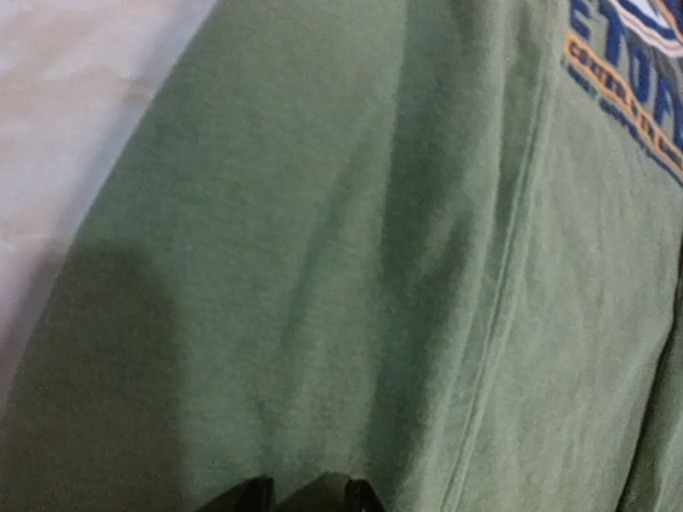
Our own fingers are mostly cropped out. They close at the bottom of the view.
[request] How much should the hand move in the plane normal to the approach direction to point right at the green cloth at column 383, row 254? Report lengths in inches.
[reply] 0.6 to the right / 1.6 up
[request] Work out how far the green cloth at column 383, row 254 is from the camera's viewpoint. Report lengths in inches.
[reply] 4.2
